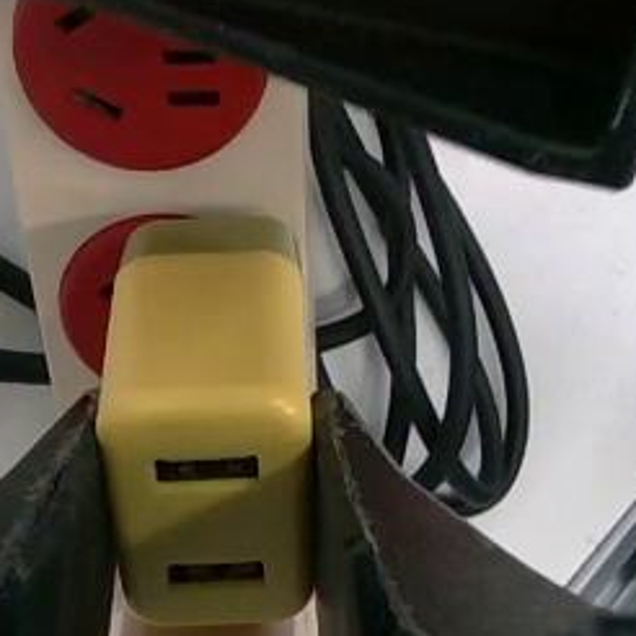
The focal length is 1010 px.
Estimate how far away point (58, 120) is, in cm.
14.1
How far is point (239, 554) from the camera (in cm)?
12.8
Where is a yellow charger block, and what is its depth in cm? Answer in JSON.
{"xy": [205, 394], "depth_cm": 12.0}
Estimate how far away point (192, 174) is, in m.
0.148
